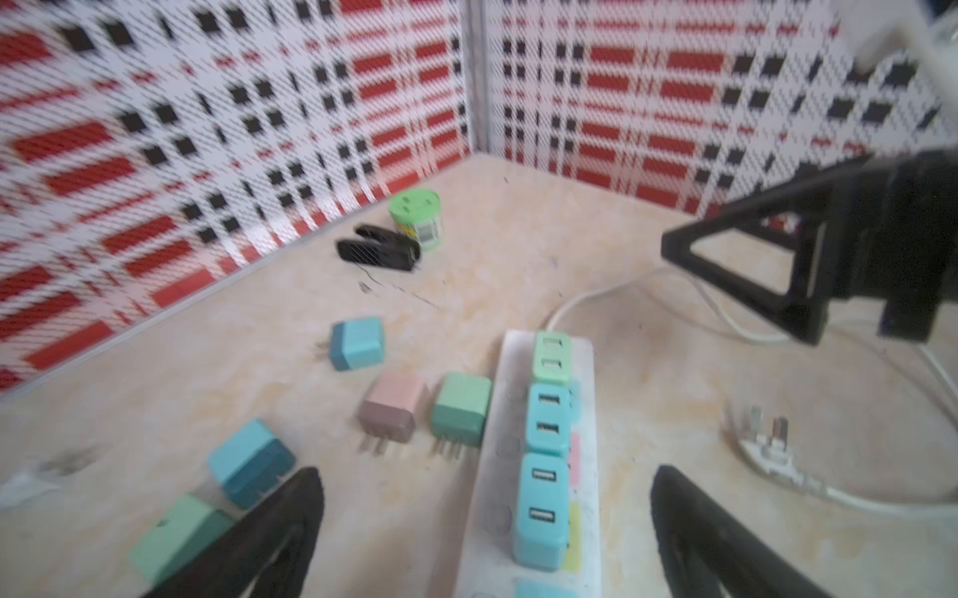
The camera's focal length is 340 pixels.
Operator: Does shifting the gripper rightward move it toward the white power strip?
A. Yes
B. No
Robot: A. Yes
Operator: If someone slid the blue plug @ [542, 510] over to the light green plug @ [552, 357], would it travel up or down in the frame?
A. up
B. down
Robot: A. up
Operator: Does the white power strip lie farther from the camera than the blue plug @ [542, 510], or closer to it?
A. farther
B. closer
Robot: A. farther
